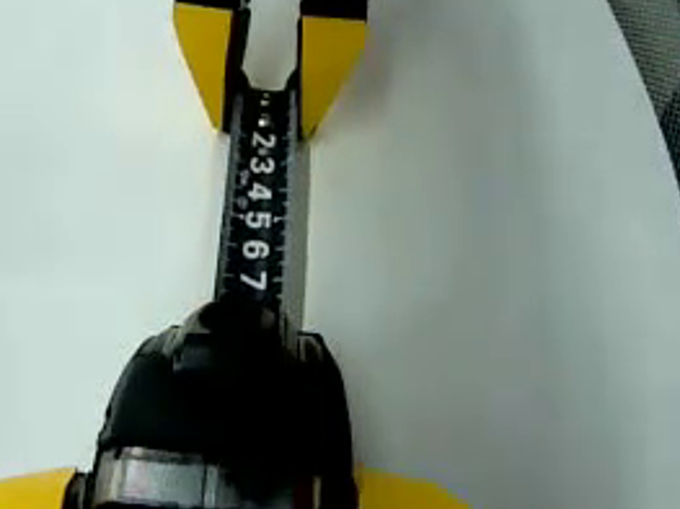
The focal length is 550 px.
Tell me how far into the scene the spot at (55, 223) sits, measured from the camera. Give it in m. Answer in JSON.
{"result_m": 0.180}
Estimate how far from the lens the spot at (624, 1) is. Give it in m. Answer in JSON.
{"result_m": 0.271}
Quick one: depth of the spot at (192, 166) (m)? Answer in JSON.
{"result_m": 0.195}
